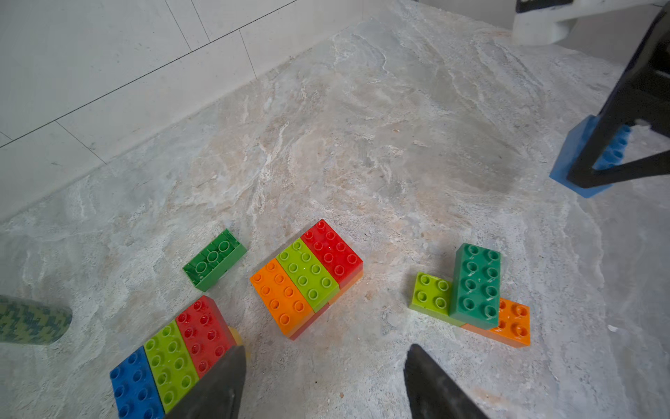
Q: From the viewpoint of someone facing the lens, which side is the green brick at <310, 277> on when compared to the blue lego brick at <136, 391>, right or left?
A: left
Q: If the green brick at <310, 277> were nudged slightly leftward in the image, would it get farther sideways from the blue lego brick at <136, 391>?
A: no
